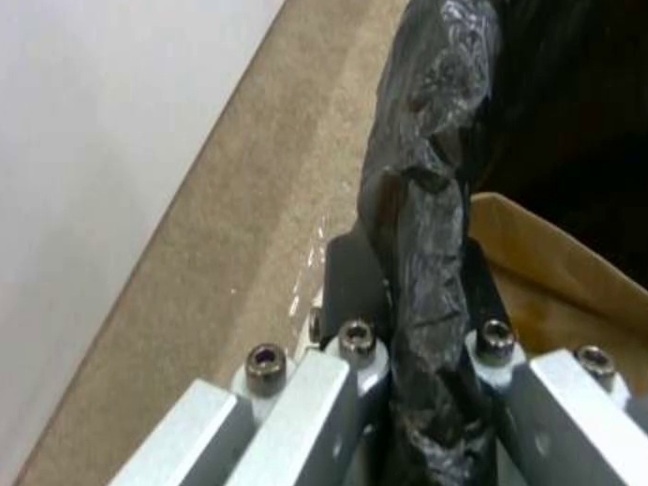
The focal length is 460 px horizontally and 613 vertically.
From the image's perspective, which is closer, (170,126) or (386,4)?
(170,126)

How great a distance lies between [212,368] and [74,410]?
14.9 cm

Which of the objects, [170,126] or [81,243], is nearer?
[81,243]

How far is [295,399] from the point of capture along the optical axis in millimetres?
82

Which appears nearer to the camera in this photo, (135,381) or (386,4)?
(135,381)

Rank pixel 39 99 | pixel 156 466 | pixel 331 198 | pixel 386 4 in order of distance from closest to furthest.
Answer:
pixel 156 466
pixel 39 99
pixel 331 198
pixel 386 4

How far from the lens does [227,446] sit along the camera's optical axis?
0.269ft

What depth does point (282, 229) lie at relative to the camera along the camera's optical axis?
629 millimetres

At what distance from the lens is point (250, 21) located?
709mm

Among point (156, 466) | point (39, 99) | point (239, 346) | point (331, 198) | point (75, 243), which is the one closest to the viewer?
point (156, 466)

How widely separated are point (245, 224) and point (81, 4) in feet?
0.930

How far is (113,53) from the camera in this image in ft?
1.504

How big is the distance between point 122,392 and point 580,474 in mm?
545

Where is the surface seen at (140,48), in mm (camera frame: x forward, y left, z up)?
(492, 194, 155)

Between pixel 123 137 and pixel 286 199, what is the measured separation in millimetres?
221

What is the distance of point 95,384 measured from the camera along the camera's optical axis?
53.7 cm

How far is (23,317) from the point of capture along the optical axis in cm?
44.6

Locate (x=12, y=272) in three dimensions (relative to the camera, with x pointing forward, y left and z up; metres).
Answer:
(0.420, 0.275, -0.019)

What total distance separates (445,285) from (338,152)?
0.602m

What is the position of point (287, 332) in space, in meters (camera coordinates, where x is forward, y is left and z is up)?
(0.566, 0.044, -0.082)

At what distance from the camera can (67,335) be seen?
509 millimetres

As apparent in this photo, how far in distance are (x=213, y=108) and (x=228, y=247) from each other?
166mm

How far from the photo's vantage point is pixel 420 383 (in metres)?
0.089
